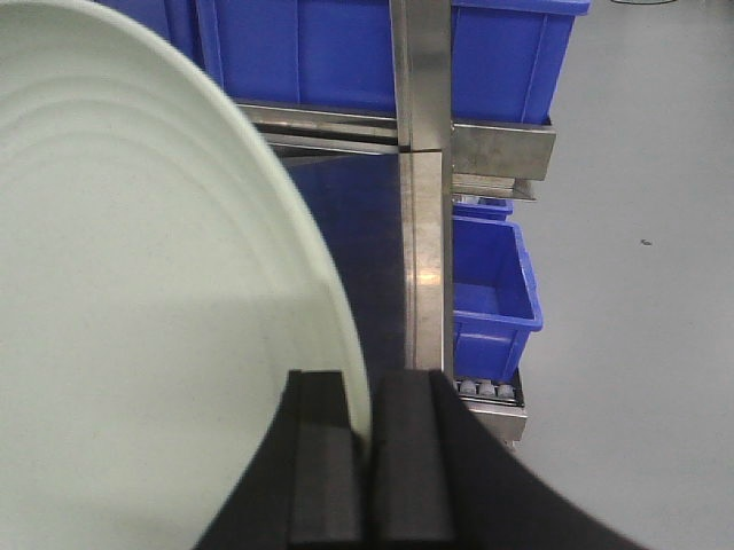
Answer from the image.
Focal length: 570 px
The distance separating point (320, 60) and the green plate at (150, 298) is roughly 62cm.
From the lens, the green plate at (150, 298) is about 15cm away.
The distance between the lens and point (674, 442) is 121cm.
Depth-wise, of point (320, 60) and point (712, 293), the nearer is point (320, 60).
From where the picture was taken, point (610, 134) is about 230cm away.
